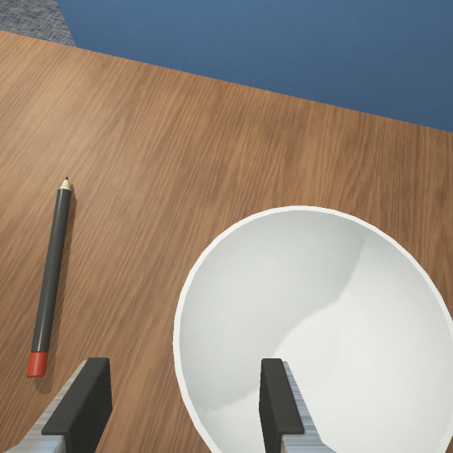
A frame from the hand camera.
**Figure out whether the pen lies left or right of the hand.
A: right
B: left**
B

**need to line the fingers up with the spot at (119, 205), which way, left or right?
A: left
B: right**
A

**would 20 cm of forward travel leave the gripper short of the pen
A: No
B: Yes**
A

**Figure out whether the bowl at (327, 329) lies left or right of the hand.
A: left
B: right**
B

